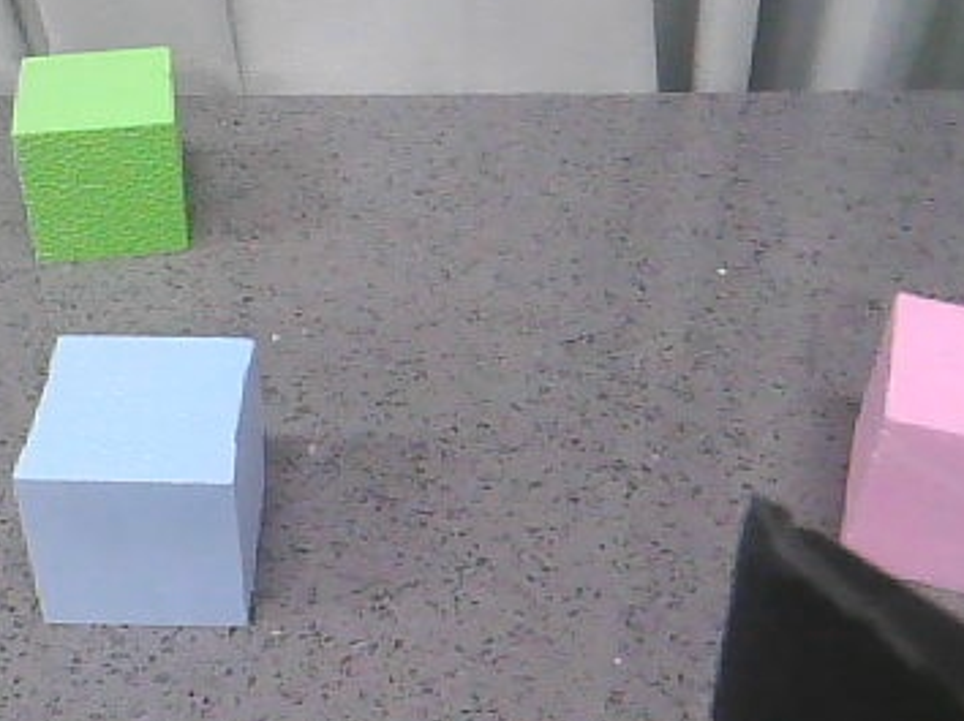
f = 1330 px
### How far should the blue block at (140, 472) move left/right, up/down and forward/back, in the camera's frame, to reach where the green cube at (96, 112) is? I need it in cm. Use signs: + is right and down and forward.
(-3.8, -11.8, +15.3)

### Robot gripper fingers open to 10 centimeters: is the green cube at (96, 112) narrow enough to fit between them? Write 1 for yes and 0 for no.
1

